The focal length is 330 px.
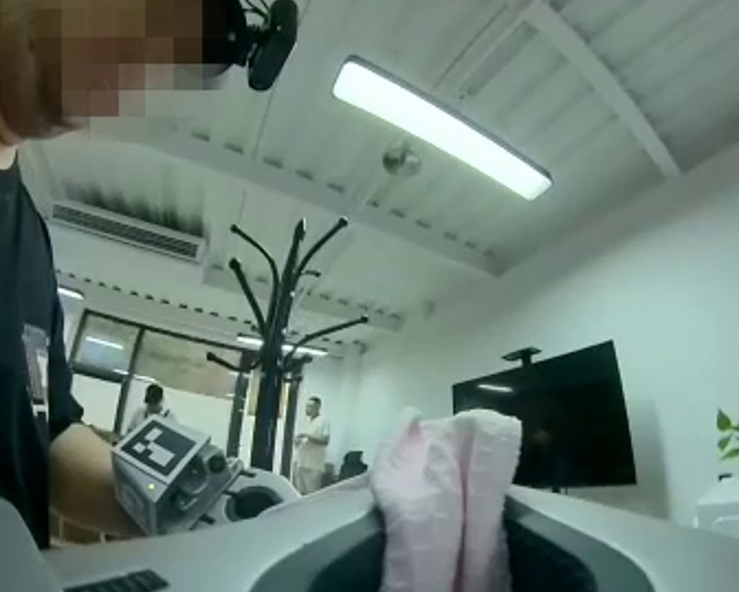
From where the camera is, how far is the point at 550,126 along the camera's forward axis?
5.305ft

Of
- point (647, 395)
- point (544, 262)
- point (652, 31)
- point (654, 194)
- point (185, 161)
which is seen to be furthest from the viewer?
point (544, 262)

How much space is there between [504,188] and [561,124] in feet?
2.016

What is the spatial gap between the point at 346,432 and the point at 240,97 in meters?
4.258

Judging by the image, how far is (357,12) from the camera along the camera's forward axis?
4.312 feet

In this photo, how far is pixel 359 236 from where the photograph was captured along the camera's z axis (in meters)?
2.899

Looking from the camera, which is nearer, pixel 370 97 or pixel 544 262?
pixel 370 97

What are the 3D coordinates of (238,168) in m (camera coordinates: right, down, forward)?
(-0.893, -0.836, 2.186)

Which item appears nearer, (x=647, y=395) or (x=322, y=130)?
(x=647, y=395)

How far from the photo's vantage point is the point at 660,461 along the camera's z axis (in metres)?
1.159

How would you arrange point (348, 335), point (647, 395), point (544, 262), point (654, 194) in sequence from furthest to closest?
1. point (348, 335)
2. point (544, 262)
3. point (654, 194)
4. point (647, 395)

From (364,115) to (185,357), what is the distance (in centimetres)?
429.2

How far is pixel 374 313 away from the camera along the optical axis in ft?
14.040

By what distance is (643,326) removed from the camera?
4.824ft

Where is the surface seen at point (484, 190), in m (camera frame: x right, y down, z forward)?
(0.785, -0.760, 2.183)

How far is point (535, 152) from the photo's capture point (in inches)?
71.11

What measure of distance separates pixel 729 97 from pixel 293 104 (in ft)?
8.351

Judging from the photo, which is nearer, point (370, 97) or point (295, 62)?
point (370, 97)

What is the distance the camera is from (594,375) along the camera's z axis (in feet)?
4.402

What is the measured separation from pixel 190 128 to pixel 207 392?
3719 millimetres

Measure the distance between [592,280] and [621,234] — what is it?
0.377 meters

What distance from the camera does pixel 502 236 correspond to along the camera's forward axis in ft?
8.509

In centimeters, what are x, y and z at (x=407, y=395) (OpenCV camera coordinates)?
(41.1, 113.7, 370.3)
